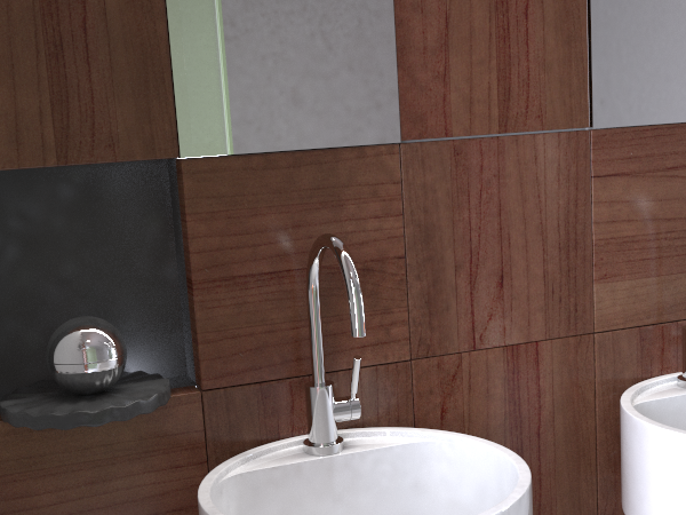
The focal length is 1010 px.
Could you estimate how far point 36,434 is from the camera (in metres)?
1.32

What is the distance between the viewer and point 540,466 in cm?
159

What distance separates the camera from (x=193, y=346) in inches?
55.6

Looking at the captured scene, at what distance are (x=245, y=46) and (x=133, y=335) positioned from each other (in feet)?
1.45

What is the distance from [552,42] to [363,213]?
15.3 inches

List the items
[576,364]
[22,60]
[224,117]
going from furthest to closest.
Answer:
1. [576,364]
2. [224,117]
3. [22,60]

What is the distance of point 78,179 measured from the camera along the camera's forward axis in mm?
1422

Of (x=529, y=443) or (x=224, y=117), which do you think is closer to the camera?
(x=224, y=117)

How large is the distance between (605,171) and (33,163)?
33.3 inches

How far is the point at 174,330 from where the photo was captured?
149cm

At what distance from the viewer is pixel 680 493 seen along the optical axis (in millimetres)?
1358

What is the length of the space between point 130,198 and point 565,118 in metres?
0.66

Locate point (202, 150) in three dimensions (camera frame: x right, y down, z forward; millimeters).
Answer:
(-186, -141, 1355)

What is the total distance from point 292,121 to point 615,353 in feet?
2.12

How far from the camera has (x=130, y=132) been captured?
4.35 feet

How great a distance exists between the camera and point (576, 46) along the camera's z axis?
1537mm

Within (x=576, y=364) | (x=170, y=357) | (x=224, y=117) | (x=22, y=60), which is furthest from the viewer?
(x=576, y=364)

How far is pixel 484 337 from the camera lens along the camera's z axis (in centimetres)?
153

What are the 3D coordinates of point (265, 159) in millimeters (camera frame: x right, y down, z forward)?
(-105, -133, 1391)

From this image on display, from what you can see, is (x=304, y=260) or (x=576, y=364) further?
(x=576, y=364)

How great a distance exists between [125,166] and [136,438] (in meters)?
0.38

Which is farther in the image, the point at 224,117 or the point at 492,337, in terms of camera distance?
the point at 492,337

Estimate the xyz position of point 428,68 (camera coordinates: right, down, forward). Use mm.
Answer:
(121, -268, 1458)
